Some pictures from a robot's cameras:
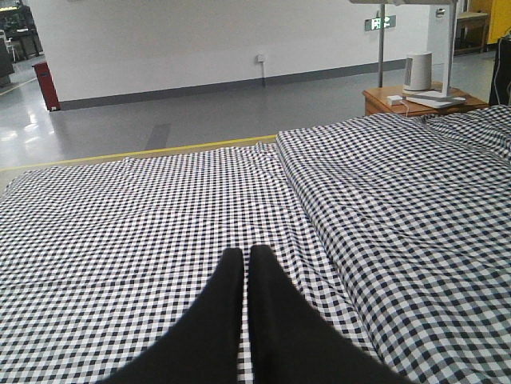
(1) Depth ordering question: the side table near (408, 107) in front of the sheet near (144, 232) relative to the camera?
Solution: no
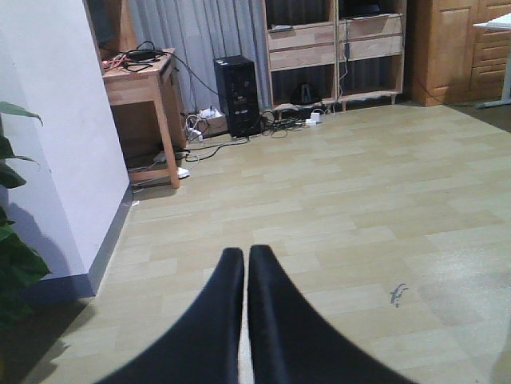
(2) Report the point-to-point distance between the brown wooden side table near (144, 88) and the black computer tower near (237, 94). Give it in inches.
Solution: About 40.2 in.
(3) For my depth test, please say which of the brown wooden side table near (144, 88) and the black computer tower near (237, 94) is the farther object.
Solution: Probably the black computer tower.
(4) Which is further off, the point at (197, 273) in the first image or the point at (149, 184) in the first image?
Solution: Farther: the point at (149, 184) in the first image
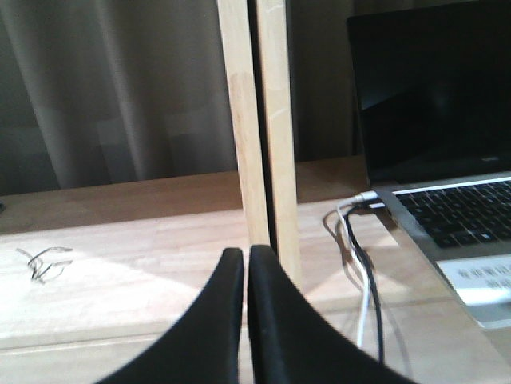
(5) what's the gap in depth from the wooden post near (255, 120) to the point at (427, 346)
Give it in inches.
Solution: The gap is 3.8 in.
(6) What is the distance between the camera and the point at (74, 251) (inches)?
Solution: Somewhere near 17.7 in.
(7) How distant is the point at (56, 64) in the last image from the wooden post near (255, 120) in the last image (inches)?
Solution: approx 18.1 in
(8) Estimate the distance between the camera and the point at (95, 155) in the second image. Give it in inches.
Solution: 72.1 in or so.
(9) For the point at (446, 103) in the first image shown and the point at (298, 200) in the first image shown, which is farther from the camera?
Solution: The point at (446, 103) in the first image shown is more distant.
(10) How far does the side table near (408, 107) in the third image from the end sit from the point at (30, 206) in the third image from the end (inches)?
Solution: It comes to 59.1 in.
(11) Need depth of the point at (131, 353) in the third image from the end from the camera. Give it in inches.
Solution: I'd say 26.6 in.
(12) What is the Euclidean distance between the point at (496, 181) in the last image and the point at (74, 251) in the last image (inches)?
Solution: About 19.4 in.
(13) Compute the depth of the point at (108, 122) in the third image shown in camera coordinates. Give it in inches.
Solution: Around 25.4 in.
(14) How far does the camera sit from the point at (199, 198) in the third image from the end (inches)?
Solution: 45.4 in, roughly.
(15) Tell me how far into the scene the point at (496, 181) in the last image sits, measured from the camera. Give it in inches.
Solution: Approximately 18.4 in.
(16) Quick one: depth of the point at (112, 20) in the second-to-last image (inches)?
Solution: Looks like 108.3 in.
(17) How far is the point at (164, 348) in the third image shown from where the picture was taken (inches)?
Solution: Estimated at 2.7 in.
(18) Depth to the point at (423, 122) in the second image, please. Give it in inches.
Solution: I'd say 119.4 in.
